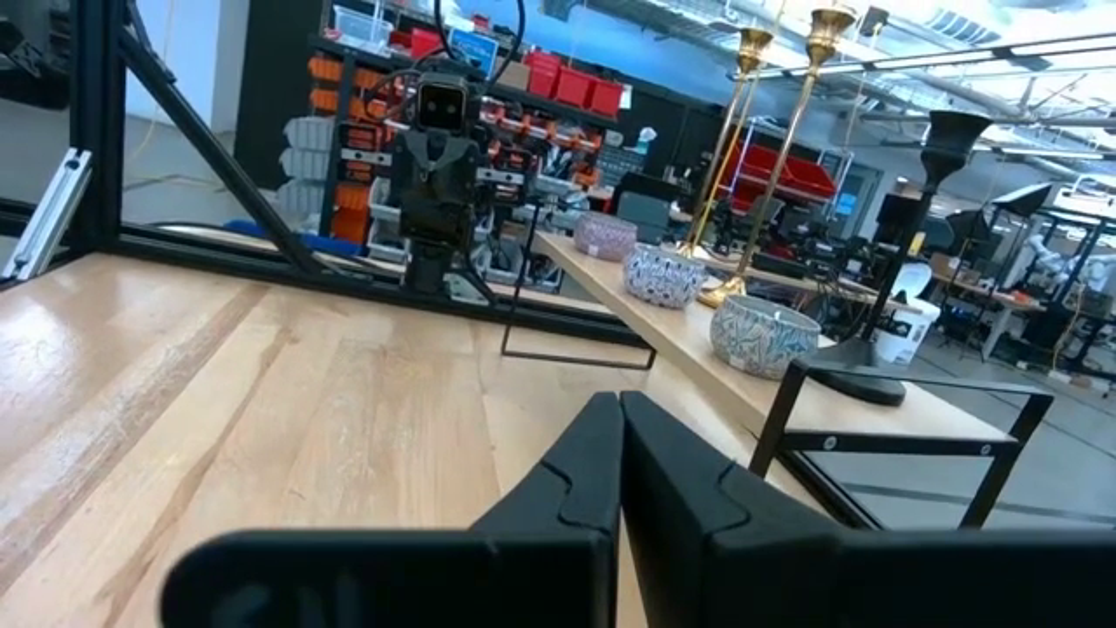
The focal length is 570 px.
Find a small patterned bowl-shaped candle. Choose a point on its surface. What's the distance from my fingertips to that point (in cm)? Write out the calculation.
Where the fingertips would meet: at (614, 412), depth ~ 10.9 cm
Small patterned bowl-shaped candle: at (761, 334), depth ~ 31.5 cm
Forward = object depth - fingertip depth = 31.5 - 10.9 = 20.6 cm
Right of the fingertips ~ 10.2 cm
Down from the fingertips ~ -0.9 cm
Total distance = sqrt(forward**2 + right**2 + down**2) = sqrt(20.6**2 + 10.2**2 + (-0.9)**2) = 23.0 cm
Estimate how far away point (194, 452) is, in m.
0.36
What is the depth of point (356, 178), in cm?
246.5
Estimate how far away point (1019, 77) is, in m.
4.32
